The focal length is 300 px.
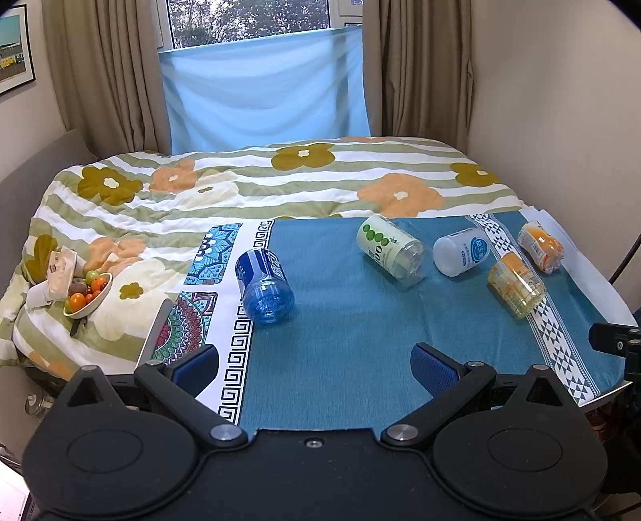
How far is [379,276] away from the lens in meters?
0.429

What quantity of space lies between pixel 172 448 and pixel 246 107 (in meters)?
1.611

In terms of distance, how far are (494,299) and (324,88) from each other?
1382mm

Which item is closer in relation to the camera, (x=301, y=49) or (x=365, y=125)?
(x=301, y=49)

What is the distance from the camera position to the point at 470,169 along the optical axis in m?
1.007

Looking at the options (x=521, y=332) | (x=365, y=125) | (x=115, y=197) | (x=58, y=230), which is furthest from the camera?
(x=365, y=125)

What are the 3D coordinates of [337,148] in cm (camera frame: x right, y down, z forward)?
(9.5, -54.6, 114.5)

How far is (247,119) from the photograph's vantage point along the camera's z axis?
1377mm

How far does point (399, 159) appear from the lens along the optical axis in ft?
3.531

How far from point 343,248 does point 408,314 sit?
16.2cm

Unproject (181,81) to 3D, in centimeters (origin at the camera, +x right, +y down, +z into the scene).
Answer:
(-67.2, -101.8, 117.2)

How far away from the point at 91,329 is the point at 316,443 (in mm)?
839

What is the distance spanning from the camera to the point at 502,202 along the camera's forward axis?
792 millimetres

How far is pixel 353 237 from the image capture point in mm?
504

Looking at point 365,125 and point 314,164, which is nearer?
point 314,164

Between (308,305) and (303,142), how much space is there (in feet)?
3.347

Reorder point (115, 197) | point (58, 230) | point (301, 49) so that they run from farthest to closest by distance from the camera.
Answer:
point (301, 49), point (115, 197), point (58, 230)

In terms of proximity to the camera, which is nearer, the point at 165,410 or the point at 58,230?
the point at 165,410

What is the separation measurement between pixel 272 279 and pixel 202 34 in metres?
1.483

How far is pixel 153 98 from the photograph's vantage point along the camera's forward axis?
112.7cm

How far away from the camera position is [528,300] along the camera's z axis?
316 millimetres

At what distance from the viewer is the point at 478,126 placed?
3.804ft

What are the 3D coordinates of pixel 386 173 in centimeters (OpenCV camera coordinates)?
(25.1, -38.4, 99.8)
